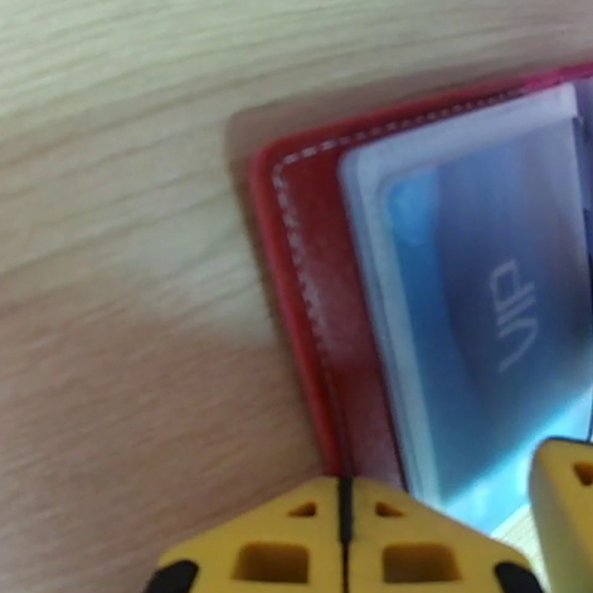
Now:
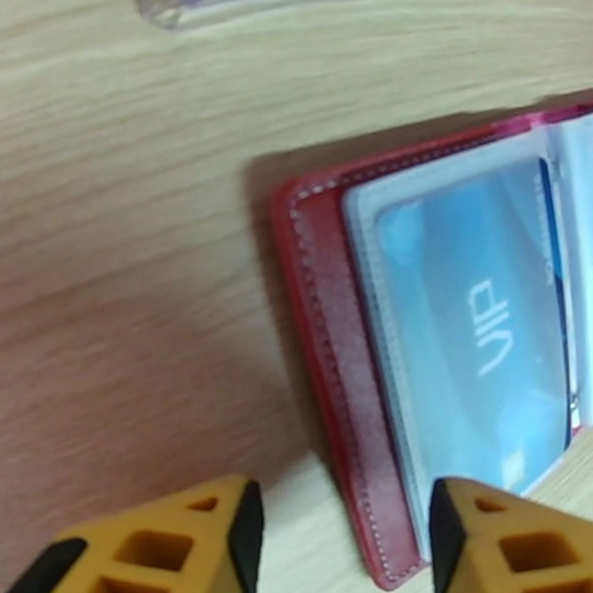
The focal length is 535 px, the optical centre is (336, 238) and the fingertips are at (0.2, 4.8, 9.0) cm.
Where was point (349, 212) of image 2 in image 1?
[348, 180]
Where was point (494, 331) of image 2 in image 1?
[517, 320]
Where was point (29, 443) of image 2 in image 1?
out of view
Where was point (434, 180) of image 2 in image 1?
[453, 141]
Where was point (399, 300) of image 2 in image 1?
[408, 287]
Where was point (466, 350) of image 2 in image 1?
[485, 344]
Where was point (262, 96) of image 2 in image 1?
[243, 32]
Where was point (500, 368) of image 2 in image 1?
[523, 361]
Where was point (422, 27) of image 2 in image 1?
out of view
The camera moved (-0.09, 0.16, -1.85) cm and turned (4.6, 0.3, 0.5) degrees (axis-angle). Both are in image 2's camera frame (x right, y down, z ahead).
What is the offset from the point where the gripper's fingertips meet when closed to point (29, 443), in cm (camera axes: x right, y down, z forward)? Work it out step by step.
Same point in image 1: out of view, so can't triangulate
Depth: about 7.4 cm
Right of the camera: about -5.3 cm
Down from the camera: about 3.5 cm
From the fingertips = (right, down, depth) - fingertips = (-5.3, 3.5, 7.4) - (0.2, 4.8, 9.0) = (-5.5, -1.3, -1.6) cm
Would closing now pinch that exact spot? no
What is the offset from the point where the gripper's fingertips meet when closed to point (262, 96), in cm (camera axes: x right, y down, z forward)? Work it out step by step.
Same point in image 1: (243, 32)
Lens distortion: too large to triangulate
Depth: about 9.3 cm
Right of the camera = (x - centre x) * depth / focal length = (262 - 336) * 9.3 / 535 = -1.3 cm
Down from the camera = (y - centre y) * depth / focal length = (96 - 238) * 9.3 / 535 = -2.5 cm
From the fingertips = (right, down, depth) - fingertips = (-1.3, -2.5, 9.3) - (0.2, 4.8, 9.0) = (-1.5, -7.3, 0.3) cm
Would closing now pinch that exact spot? no
